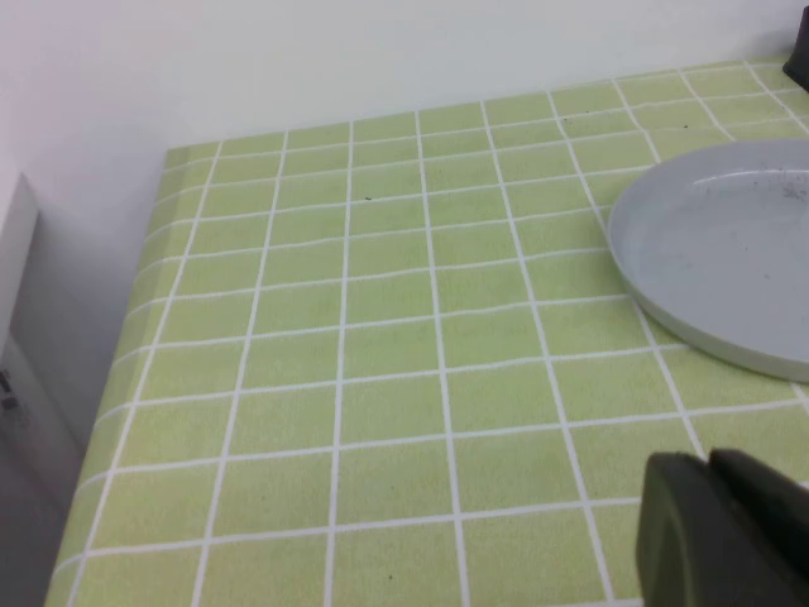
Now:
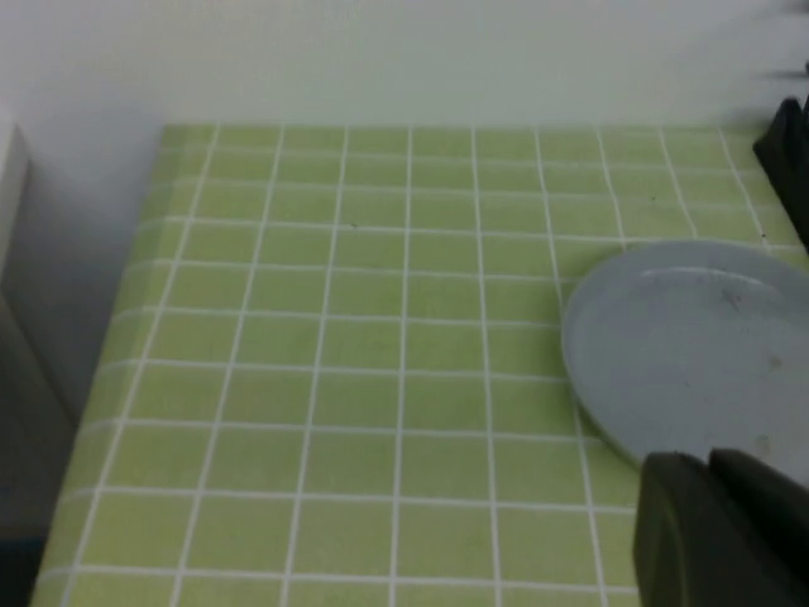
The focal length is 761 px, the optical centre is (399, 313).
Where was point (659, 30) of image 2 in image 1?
out of view
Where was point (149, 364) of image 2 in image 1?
[161, 348]
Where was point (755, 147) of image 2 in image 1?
[785, 68]
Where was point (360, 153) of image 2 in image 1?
[367, 140]
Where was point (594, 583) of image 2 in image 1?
hidden
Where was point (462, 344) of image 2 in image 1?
[500, 281]
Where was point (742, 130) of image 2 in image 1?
[768, 58]
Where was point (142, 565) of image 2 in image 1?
[162, 542]
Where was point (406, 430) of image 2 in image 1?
[450, 369]
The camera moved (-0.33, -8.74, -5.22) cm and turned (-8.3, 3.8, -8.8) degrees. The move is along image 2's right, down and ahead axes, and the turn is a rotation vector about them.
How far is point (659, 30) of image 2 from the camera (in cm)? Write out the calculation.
Same point in image 1: out of view, so can't triangulate
Depth by eye: about 54.9 cm
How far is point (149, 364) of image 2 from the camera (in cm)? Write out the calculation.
Same point in image 1: (161, 348)
Lens distortion: small
Without the rotation = (161, 348) rotated by (8.3, -3.8, 8.8) degrees = (108, 195)
Parallax in y = 195 - 364 = -169 px
Pixels from centre = 195 - 313 = -118 px
Depth = (focal length * move down - pixels from centre * move ahead) / parallax = (761 * (-8.74) - (-118) * (-5.22)) / (-169) = (-6651.14 - 615.96) / (-169) = -7267.1 / (-169) = 43.0 cm
